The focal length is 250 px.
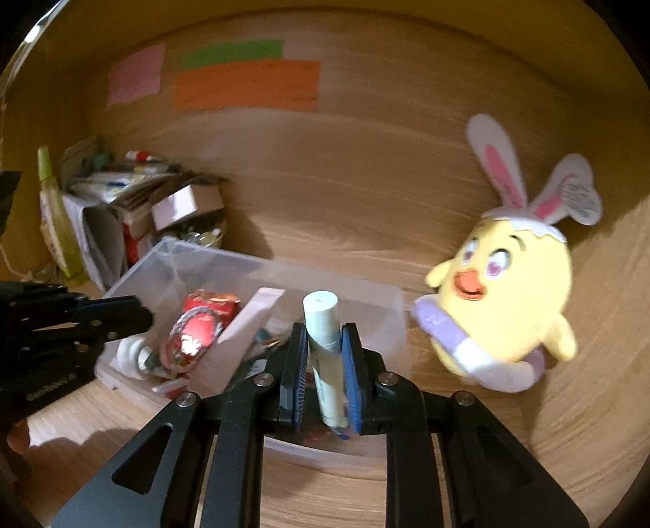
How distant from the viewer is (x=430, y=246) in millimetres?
303

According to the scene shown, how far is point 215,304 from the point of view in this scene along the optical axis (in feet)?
0.773

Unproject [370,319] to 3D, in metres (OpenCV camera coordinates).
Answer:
(0.052, 0.052, 0.254)

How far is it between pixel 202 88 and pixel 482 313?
404 mm

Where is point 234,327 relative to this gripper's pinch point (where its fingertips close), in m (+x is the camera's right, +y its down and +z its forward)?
(-0.076, 0.014, 0.077)

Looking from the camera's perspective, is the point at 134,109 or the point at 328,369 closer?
the point at 328,369

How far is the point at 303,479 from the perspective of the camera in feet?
0.470

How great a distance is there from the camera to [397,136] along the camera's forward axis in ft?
0.782

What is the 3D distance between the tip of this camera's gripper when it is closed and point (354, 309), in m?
0.125

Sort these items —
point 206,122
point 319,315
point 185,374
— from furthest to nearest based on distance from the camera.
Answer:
point 206,122
point 185,374
point 319,315

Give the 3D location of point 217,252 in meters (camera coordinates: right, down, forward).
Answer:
(-0.103, -0.018, 0.236)

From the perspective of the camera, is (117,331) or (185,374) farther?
(185,374)

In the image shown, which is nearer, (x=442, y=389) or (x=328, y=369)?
(x=328, y=369)

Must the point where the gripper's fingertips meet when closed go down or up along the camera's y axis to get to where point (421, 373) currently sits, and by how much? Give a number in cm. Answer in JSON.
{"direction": "down", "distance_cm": 7.4}

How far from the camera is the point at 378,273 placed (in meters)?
0.341

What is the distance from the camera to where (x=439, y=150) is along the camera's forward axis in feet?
0.769

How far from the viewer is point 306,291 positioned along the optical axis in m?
0.246

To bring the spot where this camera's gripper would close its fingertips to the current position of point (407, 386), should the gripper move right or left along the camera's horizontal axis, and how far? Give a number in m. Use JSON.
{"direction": "right", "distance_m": 0.027}

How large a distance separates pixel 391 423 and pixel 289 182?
0.286m

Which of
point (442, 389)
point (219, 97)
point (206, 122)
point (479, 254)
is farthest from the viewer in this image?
point (206, 122)

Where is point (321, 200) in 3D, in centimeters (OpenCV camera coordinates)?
(0.2, -8.6, 30.2)

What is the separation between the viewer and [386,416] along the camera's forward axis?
6.5 cm

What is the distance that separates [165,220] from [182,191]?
0.148ft

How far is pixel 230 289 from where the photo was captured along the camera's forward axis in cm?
26.1

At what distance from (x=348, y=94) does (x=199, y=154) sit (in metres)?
0.212

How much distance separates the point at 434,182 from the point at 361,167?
8.8 centimetres

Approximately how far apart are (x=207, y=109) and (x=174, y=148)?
82 mm
